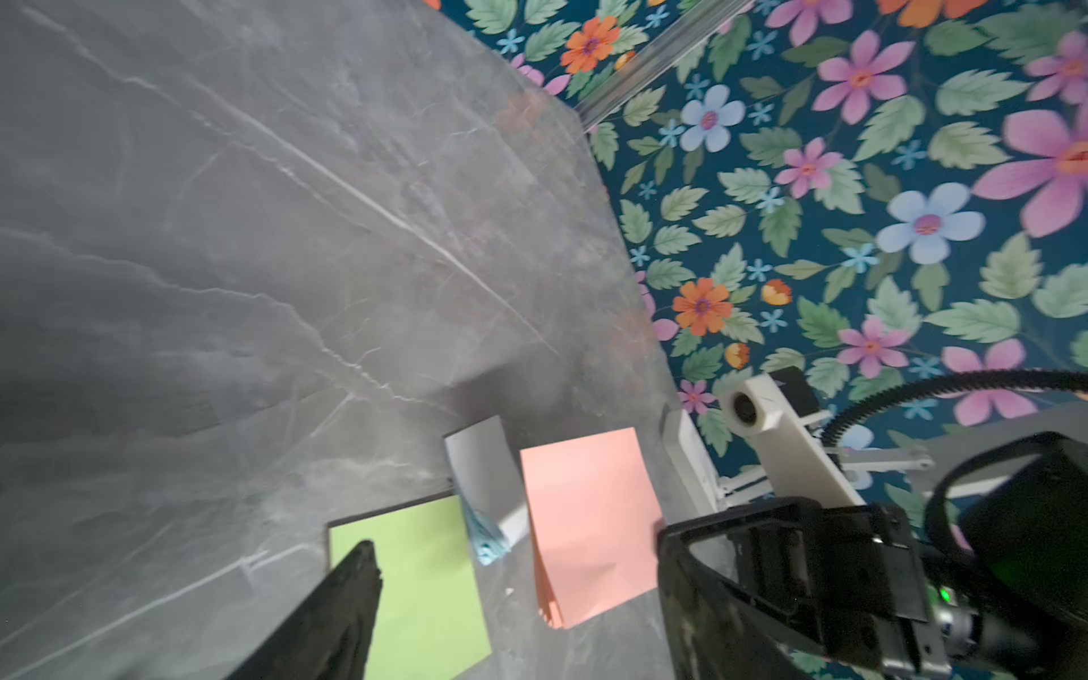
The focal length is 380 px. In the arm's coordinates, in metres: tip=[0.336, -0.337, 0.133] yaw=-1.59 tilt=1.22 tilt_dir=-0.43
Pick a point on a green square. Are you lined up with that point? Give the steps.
Green square: at (412, 576)
Going straight down, the gripper lands at: (321, 576)
Gap right in the image ~ 0.044 m
Gap up in the image ~ 0.002 m
Image right, in the arm's axes = (cos(yaw), sin(yaw)) = (cos(-1.59), sin(-1.59)) = (-0.019, -1.000)
Image up, in the arm's axes = (-sin(yaw), cos(yaw)) = (1.000, -0.019)
Move = gap right * image right + gap up * image up = 0.044 * (-0.019, -1.000) + 0.002 * (1.000, -0.019) = (0.001, -0.044) m
New position = tip + move = (0.336, -0.337) + (0.001, -0.044) = (0.337, -0.381) m
Length of the move = sqrt(0.001**2 + (-0.044)**2) = 0.044 m
Lined up (within 0.02 m)? 0.044 >= 0.02, so no
